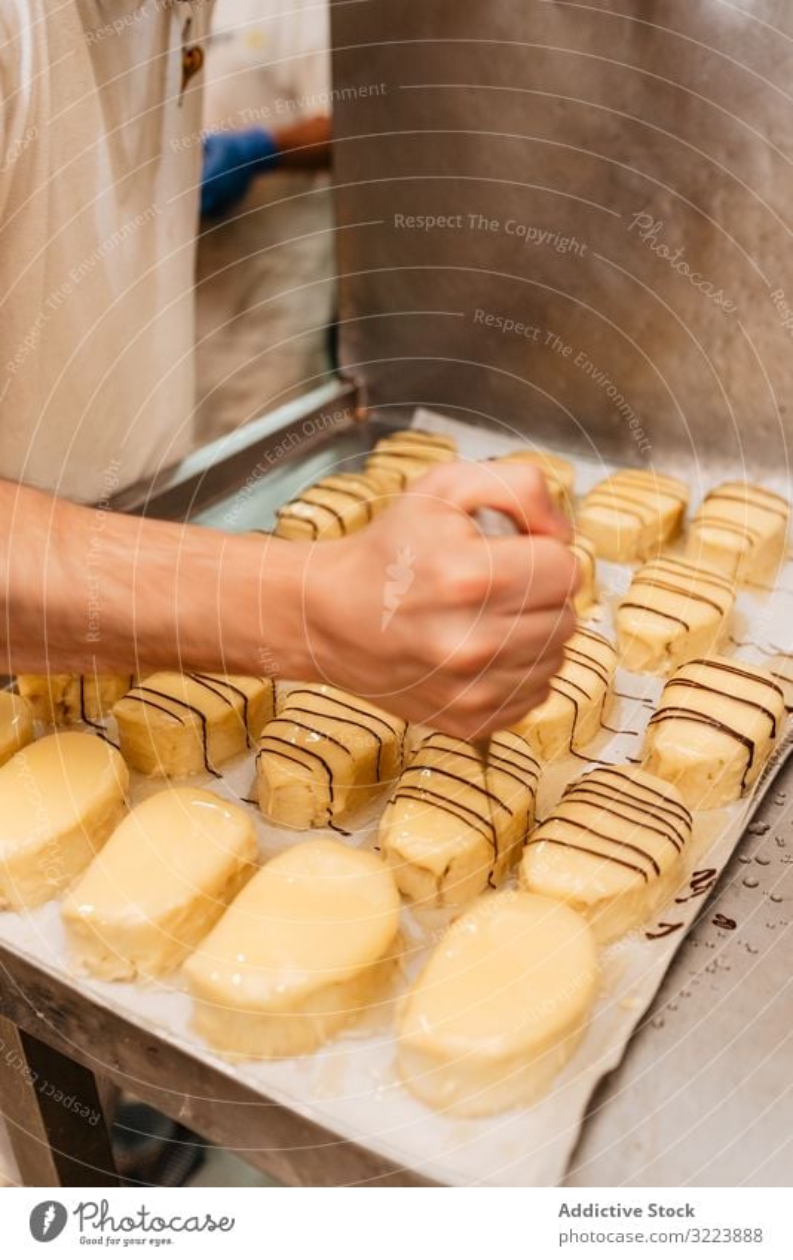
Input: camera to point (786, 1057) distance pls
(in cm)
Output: 60.0
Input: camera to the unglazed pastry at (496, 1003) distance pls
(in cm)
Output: 57.8
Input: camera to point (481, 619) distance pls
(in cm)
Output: 55.1
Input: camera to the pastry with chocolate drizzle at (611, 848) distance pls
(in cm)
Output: 63.8
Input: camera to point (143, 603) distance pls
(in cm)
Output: 60.1
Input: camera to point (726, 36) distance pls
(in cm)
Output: 81.6
